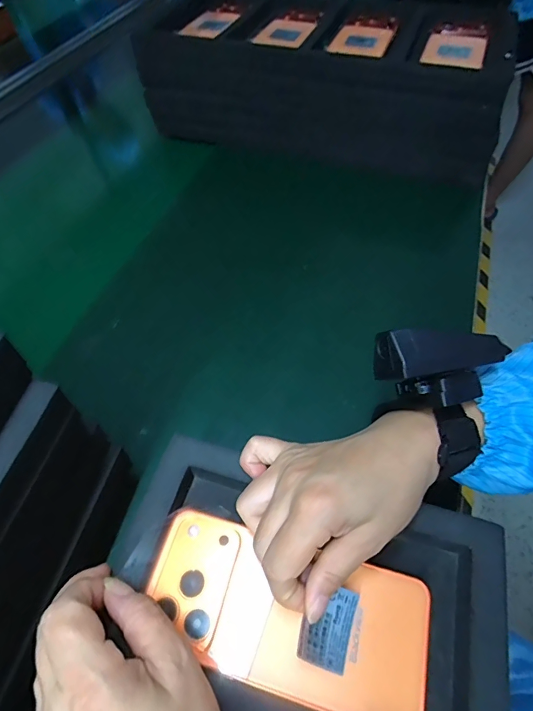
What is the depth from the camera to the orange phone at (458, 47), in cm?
52.7
